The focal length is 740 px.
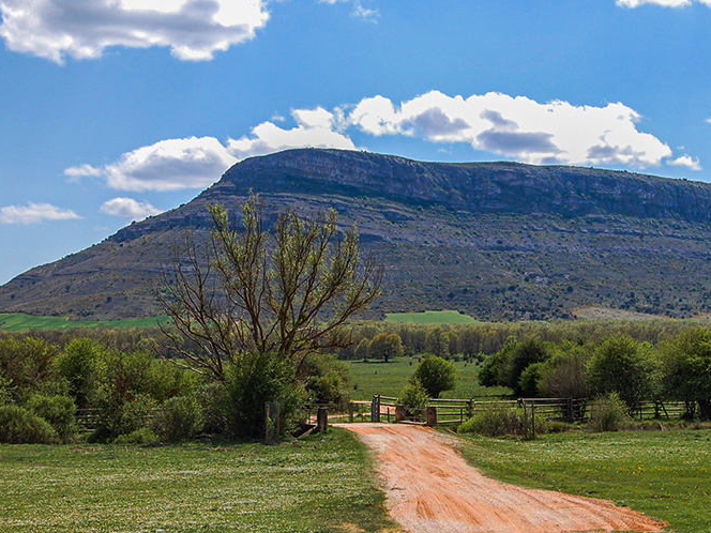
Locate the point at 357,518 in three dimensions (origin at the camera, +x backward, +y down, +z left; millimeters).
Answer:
(-15388, 5314, -34)

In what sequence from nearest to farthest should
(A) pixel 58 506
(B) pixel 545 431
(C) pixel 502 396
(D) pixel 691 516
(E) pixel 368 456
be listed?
(D) pixel 691 516, (A) pixel 58 506, (E) pixel 368 456, (B) pixel 545 431, (C) pixel 502 396

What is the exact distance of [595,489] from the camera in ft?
58.8

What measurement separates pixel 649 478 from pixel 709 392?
2358 cm

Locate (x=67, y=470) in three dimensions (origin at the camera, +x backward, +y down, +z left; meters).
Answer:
(-23.36, 6.44, 9.05)

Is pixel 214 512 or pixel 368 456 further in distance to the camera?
pixel 368 456

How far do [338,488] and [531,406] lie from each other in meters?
15.8

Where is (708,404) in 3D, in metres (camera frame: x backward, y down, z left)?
(-40.99, 7.76, -19.89)

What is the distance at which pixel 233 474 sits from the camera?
860 inches

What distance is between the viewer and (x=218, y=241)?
3902cm

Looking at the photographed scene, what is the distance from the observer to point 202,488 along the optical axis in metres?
19.5

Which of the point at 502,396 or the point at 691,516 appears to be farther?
the point at 502,396

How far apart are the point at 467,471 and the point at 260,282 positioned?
1927cm

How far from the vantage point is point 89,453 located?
28.0 metres

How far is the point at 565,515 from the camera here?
15239mm

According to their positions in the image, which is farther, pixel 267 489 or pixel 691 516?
pixel 267 489

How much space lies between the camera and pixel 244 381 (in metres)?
30.7

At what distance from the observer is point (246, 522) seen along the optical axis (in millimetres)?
15053

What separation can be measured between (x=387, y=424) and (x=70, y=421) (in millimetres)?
15028

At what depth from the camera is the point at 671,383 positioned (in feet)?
140

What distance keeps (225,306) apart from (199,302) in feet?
9.59

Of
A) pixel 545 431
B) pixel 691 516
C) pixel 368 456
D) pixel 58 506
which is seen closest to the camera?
pixel 691 516

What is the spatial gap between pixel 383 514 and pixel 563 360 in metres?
36.7
